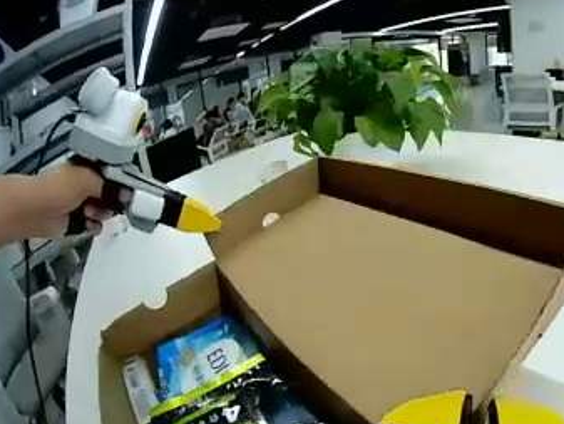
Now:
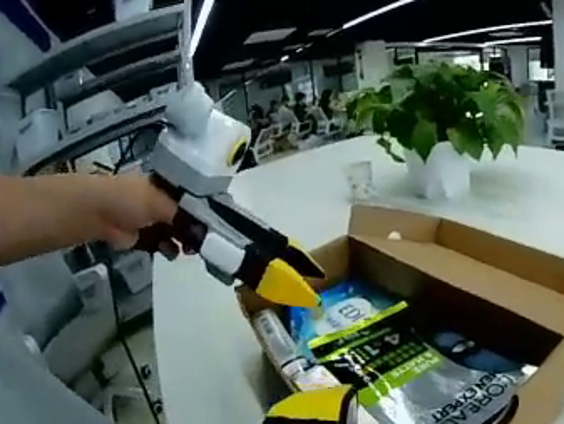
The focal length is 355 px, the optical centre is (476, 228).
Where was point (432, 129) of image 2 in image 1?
[337, 119]
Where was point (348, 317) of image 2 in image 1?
[213, 367]
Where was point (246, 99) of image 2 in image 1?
[203, 98]
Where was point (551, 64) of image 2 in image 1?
[508, 49]
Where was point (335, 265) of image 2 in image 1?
[204, 299]
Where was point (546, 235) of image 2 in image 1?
hidden
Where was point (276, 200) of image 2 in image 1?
hidden
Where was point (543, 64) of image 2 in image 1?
[499, 49]
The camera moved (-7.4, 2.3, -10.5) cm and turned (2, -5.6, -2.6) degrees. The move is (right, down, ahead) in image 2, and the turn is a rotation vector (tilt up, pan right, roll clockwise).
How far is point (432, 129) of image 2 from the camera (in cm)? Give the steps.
In image 1: (337, 119)
Lens distortion: too large to triangulate
Depth by eye ≈ 62.0 cm
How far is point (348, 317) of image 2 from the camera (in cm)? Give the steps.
In image 1: (213, 367)
Lens distortion: too large to triangulate
Depth by eye ≈ 34.8 cm
